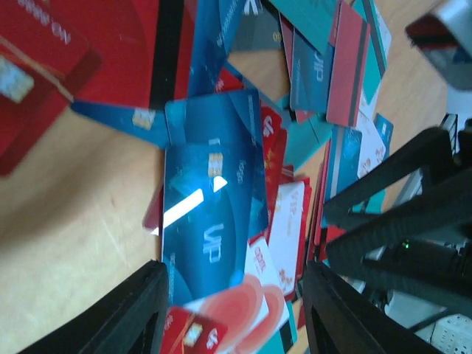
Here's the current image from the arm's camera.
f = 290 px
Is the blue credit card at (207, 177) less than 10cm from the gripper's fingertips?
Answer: yes
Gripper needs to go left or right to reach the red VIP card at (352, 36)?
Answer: For the red VIP card at (352, 36), it's right.
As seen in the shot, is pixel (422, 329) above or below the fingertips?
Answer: In the shot, pixel (422, 329) is below the fingertips.
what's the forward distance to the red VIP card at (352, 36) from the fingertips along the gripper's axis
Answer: Roughly 178mm.
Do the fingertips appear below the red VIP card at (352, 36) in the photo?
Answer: Yes.
